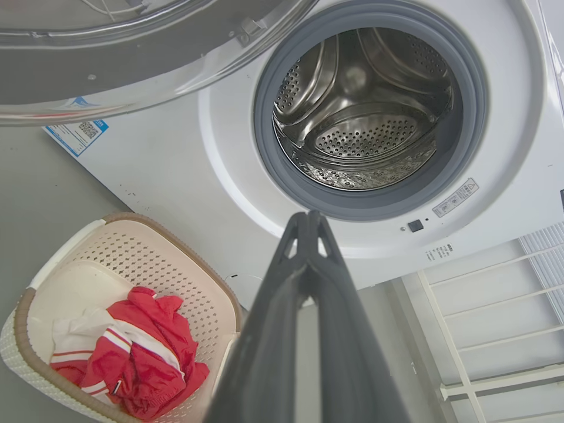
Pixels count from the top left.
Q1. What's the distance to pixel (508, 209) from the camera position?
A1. ~43.4 centimeters

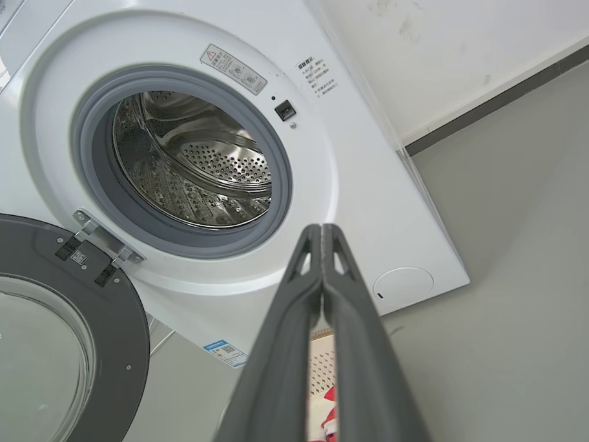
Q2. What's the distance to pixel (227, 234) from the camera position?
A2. ~63.6 centimeters

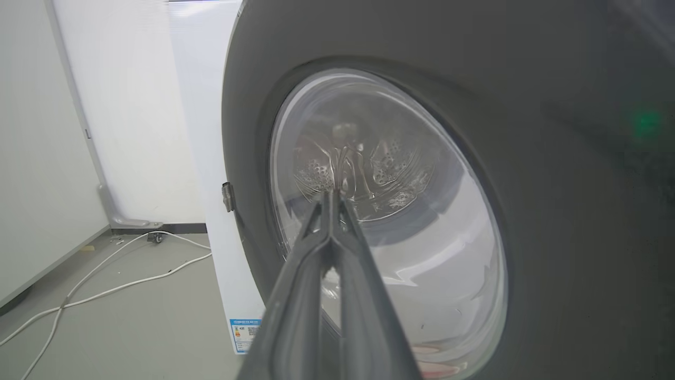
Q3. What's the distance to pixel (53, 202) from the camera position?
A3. ~83.3 centimeters

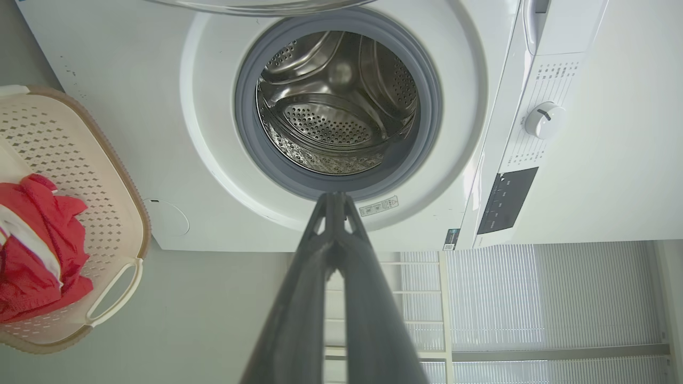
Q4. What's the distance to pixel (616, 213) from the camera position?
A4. ~55.4 centimeters

